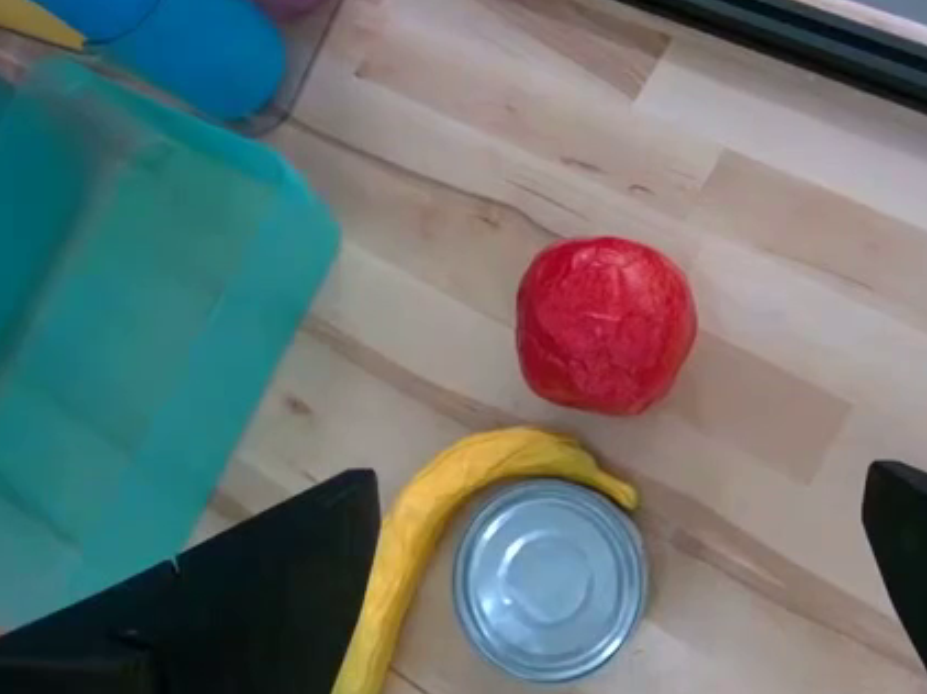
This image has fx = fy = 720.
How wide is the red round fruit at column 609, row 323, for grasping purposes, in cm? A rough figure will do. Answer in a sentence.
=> The physical width of the red round fruit at column 609, row 323 comes out to 7 centimetres.
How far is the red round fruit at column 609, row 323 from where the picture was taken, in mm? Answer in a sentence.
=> The estimated depth of the red round fruit at column 609, row 323 from the camera is 277 millimetres.
